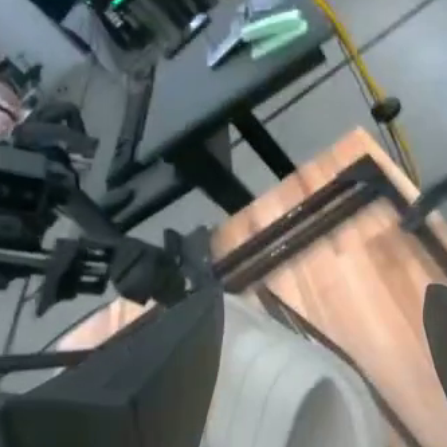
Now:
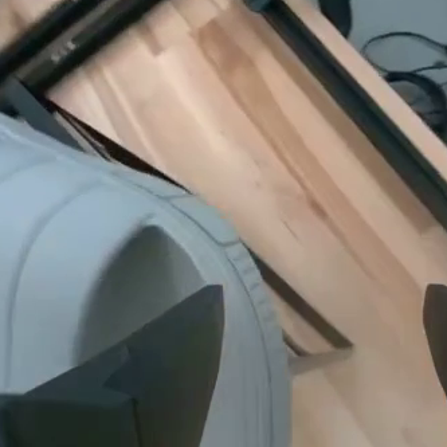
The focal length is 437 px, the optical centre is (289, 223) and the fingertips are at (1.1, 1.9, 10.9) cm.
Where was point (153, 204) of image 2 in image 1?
[329, 367]
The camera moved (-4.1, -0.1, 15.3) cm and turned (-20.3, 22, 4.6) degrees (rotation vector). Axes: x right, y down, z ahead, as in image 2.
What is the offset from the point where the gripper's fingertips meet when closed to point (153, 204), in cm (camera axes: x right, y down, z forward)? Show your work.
Match in image 1: (329, 367)
Lens distortion: small
With the camera's turn undone = (329, 367) rotated by (20.3, -22, -4.6) degrees = (163, 211)
Disparity in x = 163 − 153 = 10 px
Pixels from centre = 163 − 289 = -126 px
Depth = (focal length × move right − pixels from centre × move ahead) / disparity = (437 × (-4.1) − (-126) × 15.3) / 10 = (-1791.7 − (-1927.8)) / 10 = 136.1 / 10 = 13.6 cm
Right of the camera = (x − centre x) × depth / focal length = (153 − 289) × 13.6 / 437 = -4.2 cm
Down from the camera = (y − centre y) × depth / focal length = (204 − 223) × 13.6 / 437 = -0.6 cm
Offset = (right, down, depth) − fingertips = (-4.2, -0.6, 13.6) − (1.1, 1.9, 10.9) = (-5.3, -2.5, 2.7) cm
If I closed now, would that point be between the fingertips? no
